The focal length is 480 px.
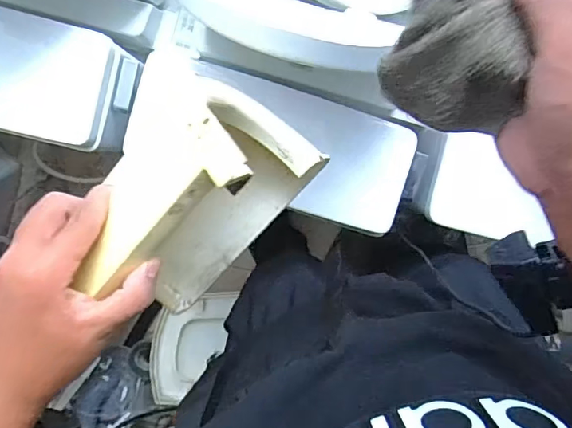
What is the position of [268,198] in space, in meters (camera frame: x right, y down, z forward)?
(-0.020, -0.021, 0.597)

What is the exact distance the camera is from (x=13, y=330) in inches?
12.41

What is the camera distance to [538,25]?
0.232 metres

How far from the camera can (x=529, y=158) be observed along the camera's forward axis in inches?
10.55

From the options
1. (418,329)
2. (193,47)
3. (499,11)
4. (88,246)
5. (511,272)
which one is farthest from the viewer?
(193,47)

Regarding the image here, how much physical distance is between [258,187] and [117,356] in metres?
1.054

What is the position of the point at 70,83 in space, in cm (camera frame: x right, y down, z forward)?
(-32.5, -20.1, 74.4)

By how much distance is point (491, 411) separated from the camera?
0.267 meters

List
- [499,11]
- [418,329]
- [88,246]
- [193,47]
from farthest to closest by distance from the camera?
1. [193,47]
2. [418,329]
3. [88,246]
4. [499,11]

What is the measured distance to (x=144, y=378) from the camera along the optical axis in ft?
4.649

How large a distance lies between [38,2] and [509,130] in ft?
2.904

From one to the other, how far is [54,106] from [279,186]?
0.392 meters

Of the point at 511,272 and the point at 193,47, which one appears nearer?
the point at 511,272

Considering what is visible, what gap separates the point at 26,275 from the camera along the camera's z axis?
0.313 metres

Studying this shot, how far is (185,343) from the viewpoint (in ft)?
4.461

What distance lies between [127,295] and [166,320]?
1066 millimetres

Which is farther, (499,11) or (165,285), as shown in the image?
(165,285)

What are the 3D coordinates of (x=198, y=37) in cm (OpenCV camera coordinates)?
(-16.7, -34.2, 91.5)

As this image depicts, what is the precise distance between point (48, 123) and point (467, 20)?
66.1 centimetres

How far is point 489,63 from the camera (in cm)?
24.8

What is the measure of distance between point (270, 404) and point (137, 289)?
4.76 inches

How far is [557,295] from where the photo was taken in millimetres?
295

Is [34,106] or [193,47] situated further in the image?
[193,47]
